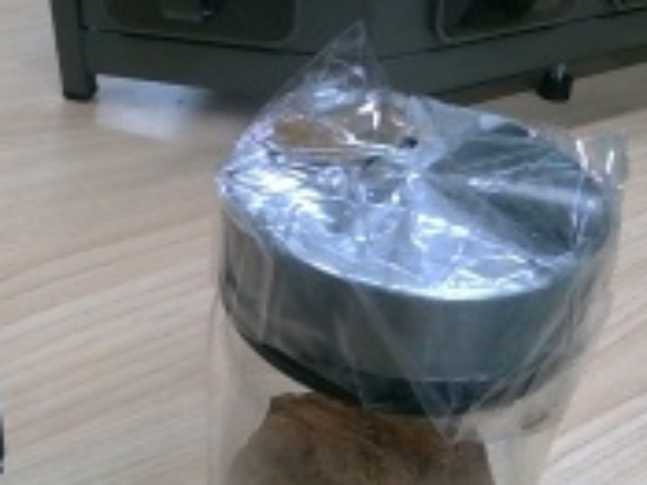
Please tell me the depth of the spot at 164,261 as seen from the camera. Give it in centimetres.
Looks like 27.8 cm.
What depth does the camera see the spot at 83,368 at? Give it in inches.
It's about 9.1 in away.
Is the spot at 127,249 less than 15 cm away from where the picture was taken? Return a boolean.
false
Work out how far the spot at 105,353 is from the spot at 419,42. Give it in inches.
My estimate is 7.6 in.
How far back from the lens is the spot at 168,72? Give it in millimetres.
Close to 361 mm.
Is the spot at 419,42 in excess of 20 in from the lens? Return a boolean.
false
